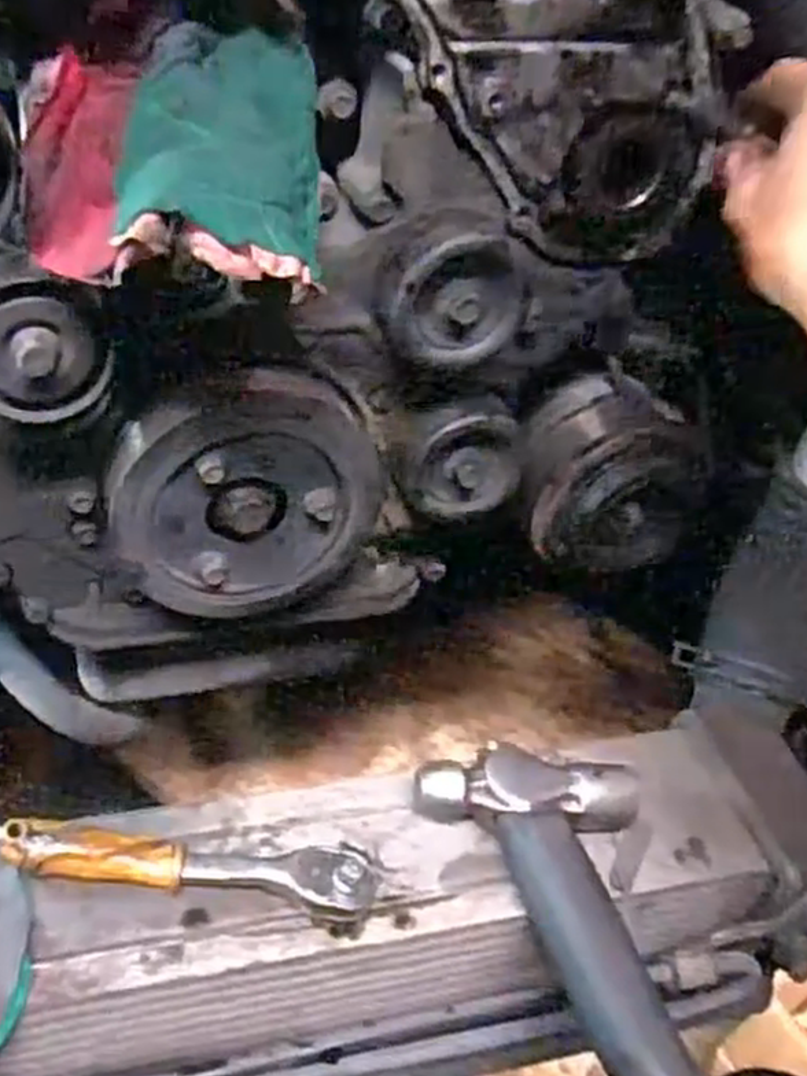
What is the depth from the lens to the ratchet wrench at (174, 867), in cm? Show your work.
Edges: (0, 826), (382, 894)
True size parallel to the image plane ≈ 19.0 cm
Apparent size = √((382 - 0)² + (894 - 826)²) = 388 px
Focal length ≈ 990 px
Distance = focal length × true size / apparent size = 990 × 19.0 / 388 = 48.5 cm
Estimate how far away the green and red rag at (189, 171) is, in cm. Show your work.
Edges: (22, 158), (319, 158)
True size parallel to the image plane ≈ 13.0 cm
Apparent size = 319 - 22 = 297 px
Distance = focal length × true size / apparent size = 990 × 13.0 / 297 = 43.3 cm
